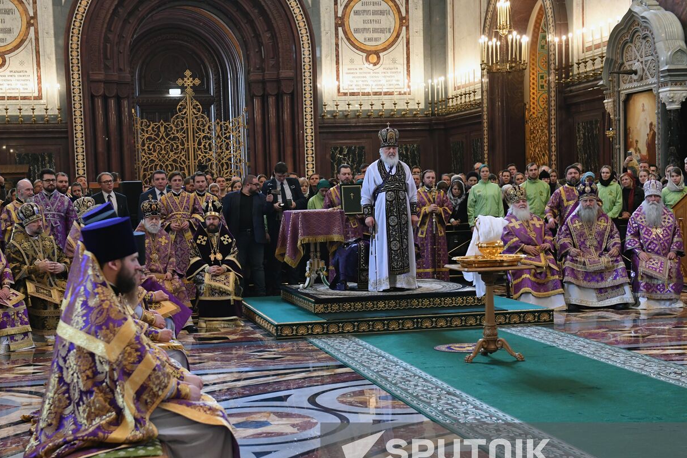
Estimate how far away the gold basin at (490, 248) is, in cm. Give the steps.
Opposite edges: (477, 248), (503, 248)
Real span ≈ 21.5 cm
Apparent span = 503 - 477 = 26 px
Focal length ≈ 860 px
Depth = focal length · real span / apparent span = 860 · 21.5 / 26 = 711.2 cm
